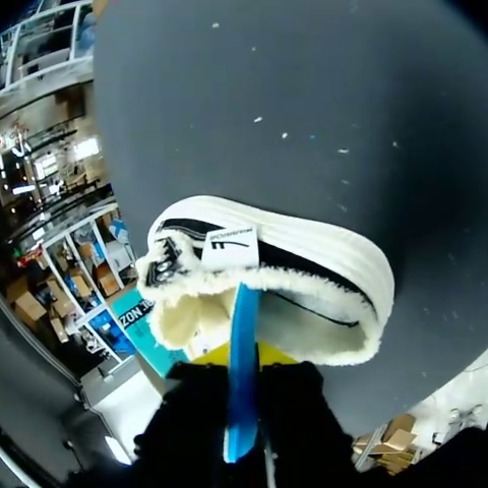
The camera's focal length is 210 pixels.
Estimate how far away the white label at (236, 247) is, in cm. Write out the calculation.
Physical size ≈ 3.6 cm
Endpoints: (202, 251), (257, 246)
Size in pixels = √((257 - 202)² + (251 - 246)²) = 55 px
Distance = focal length × physical size / size in pixels = 210 × 3.6 / 55 = 13.7 cm
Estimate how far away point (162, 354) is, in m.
0.485
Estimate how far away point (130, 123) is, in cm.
24.7
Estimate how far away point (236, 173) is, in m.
0.165
